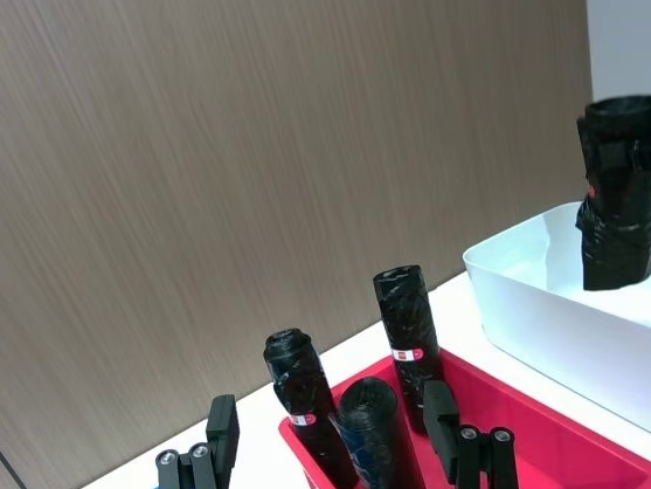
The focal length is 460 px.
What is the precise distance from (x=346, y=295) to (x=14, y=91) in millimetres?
445

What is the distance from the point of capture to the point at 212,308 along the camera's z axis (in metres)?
0.551

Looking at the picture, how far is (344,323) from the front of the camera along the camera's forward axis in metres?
0.648

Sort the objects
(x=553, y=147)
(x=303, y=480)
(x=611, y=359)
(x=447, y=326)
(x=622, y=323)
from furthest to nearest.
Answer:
(x=553, y=147), (x=447, y=326), (x=303, y=480), (x=611, y=359), (x=622, y=323)

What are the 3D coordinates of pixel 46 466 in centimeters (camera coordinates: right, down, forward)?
(-30.5, 24.2, 48.4)

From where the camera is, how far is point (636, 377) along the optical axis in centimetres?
36.6

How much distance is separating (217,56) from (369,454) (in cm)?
43.6

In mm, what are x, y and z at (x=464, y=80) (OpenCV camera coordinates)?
(202, -239, 679)

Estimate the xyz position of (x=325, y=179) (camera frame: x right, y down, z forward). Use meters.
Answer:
(0.000, -0.083, 0.598)

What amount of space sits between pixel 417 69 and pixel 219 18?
27.8cm

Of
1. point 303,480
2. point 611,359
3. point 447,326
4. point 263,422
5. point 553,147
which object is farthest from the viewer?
point 553,147

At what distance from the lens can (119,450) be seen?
0.522 metres

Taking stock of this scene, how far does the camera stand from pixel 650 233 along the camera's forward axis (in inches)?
15.25

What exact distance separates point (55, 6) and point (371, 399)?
1.493 ft

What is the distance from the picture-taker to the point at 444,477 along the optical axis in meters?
0.390

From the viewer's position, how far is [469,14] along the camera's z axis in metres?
0.663

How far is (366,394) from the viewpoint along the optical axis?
0.273 meters

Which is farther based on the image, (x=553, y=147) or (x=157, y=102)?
(x=553, y=147)

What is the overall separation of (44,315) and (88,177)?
150mm

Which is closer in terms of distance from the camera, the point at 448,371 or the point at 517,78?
the point at 448,371

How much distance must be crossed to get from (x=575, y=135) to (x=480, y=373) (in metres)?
0.587

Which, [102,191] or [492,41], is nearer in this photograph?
[102,191]

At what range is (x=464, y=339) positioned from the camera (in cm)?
57.7
